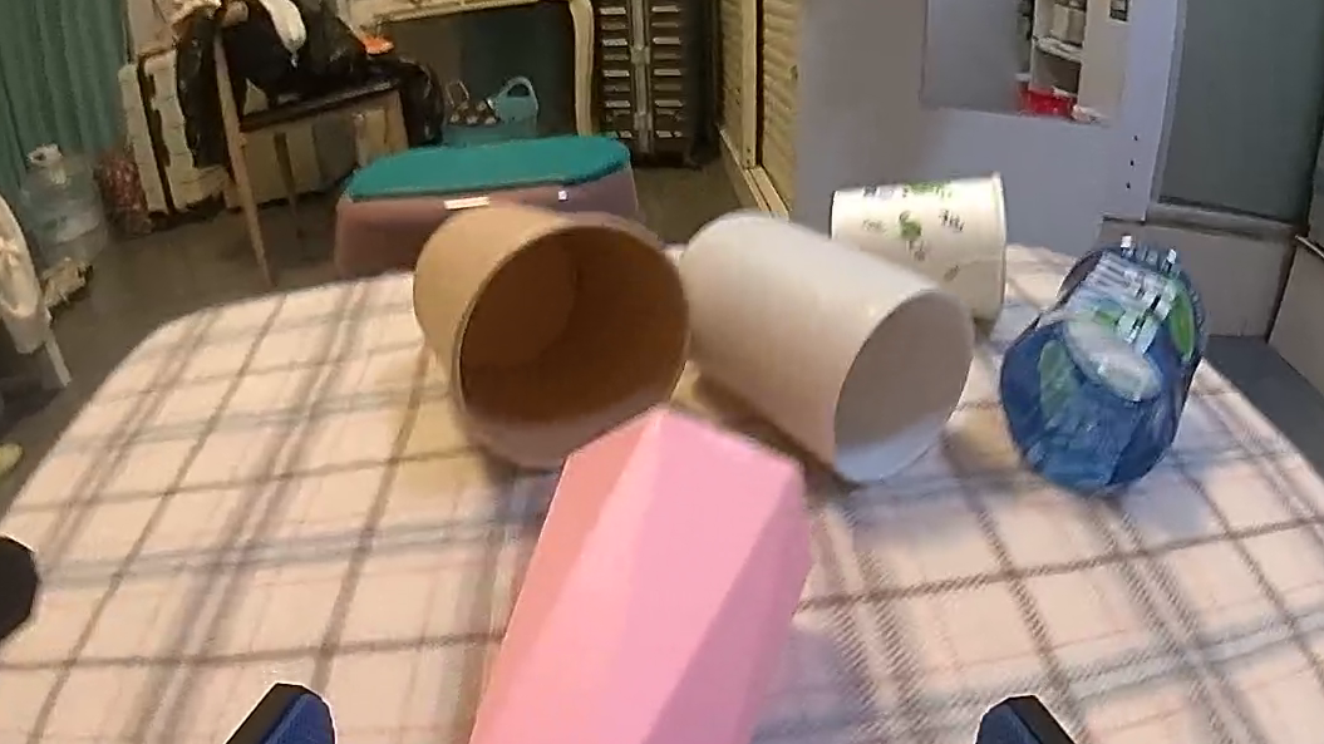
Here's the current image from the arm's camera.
1. A helper must lay a rope straight from the camera to one object. Which requires the longest rope, the pink hexagonal cup at (669, 566) or the white cup at (830, 339)?
the white cup
2. Moving your eyes downward from the top of the picture, which do you hit first: the brown paper cup at (557, 321) or the pink hexagonal cup at (669, 566)?
the brown paper cup
3. Does the brown paper cup at (557, 321) sit sideways between the white cup at (830, 339) and the image's left edge?
yes
4. In the camera image, which way does the gripper travel when it goes straight from the brown paper cup at (557, 321) over to the white cup at (830, 339): right or left?
right
5. If this photo were rotated a quarter turn anticlockwise, which part would the plaid cloth at (271, 497) end up in, bottom or top?
bottom
